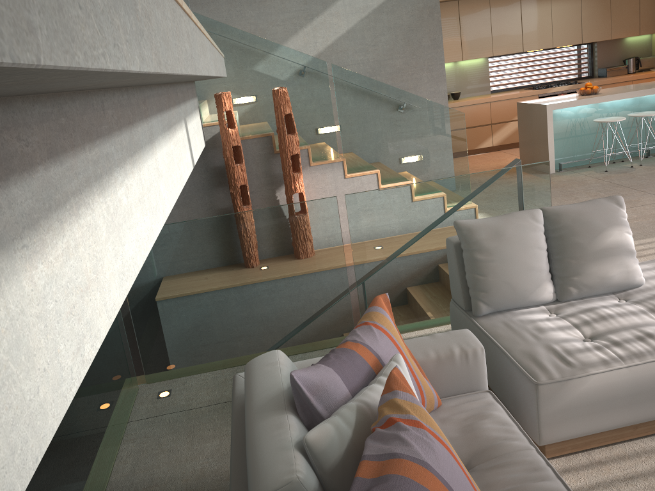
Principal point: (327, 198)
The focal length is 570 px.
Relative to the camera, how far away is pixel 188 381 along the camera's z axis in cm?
345

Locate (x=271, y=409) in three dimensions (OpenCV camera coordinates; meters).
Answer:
(-0.17, 0.64, 1.72)

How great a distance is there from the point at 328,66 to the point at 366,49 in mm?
491

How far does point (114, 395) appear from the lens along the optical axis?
117 inches

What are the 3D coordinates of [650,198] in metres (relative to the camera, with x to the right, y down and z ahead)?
(3.30, 0.00, 5.76)

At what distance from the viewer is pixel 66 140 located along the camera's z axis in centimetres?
129

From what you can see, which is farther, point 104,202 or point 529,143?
point 529,143

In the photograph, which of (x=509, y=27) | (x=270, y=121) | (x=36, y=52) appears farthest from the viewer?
(x=509, y=27)

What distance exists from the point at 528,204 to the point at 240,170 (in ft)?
8.49

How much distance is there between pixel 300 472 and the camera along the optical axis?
144cm

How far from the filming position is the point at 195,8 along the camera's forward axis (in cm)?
631

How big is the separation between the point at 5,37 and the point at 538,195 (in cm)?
365

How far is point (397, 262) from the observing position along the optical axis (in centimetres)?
357

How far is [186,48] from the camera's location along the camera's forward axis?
141 centimetres

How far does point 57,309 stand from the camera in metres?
1.08

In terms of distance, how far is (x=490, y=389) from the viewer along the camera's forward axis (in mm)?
2919

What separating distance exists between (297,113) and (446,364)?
3.55m

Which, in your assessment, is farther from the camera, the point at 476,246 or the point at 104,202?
the point at 476,246

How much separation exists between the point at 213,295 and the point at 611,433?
220 cm

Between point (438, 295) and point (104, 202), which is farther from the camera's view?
point (438, 295)

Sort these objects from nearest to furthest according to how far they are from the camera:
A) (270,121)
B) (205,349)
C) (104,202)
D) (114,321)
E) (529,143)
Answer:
(104,202) < (114,321) < (205,349) < (270,121) < (529,143)

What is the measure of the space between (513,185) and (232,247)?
70.7 inches

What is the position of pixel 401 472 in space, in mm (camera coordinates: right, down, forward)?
(170, 631, 1297)
